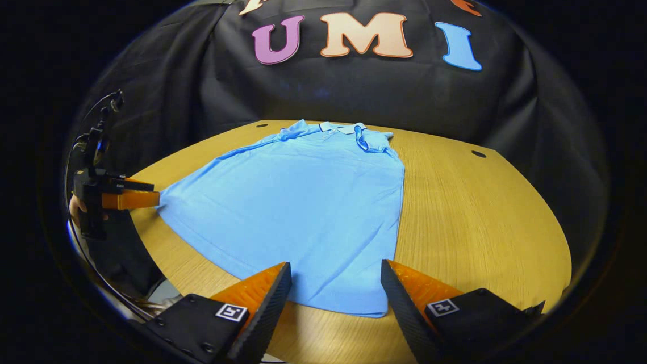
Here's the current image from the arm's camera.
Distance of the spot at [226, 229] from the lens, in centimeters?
That's 19.2 cm.
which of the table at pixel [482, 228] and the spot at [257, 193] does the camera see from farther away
The spot at [257, 193], by depth.
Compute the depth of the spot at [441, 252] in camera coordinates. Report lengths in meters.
It's 0.147 m away.
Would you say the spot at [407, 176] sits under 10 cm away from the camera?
No
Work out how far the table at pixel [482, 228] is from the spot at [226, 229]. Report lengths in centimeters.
About 33.1 cm apart.
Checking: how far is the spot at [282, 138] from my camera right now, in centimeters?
Maybe 49.6 cm.
